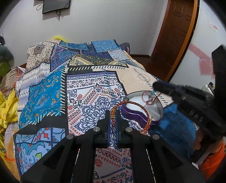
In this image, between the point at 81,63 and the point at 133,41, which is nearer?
the point at 81,63

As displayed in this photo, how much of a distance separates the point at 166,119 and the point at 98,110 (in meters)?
0.18

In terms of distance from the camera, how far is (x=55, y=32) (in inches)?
33.25

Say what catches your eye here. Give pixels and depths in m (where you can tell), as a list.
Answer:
- patchwork bedspread [85,91]: 0.227 m
- wooden door [173,35]: 1.184 m
- red cord [148,98]
- red-and-gold braided bangle [145,111]
- purple heart-shaped box [135,114]: 0.177 m

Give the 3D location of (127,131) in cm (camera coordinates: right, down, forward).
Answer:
(1.3, 3.9, 7.5)

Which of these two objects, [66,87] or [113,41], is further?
[113,41]

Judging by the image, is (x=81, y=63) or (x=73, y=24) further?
(x=73, y=24)

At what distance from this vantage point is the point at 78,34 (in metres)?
1.05

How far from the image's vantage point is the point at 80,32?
103.1 centimetres

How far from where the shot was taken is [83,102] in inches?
8.05

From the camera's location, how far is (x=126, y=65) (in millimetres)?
366

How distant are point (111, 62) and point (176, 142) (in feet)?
1.16

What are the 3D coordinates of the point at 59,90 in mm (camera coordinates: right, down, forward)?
(-149, -1, 206)

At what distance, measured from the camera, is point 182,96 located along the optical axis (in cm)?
8.4

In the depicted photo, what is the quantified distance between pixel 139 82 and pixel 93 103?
0.17 meters

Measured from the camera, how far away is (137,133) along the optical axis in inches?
2.83

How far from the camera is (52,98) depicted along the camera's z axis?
186 mm

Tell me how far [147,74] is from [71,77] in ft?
0.97
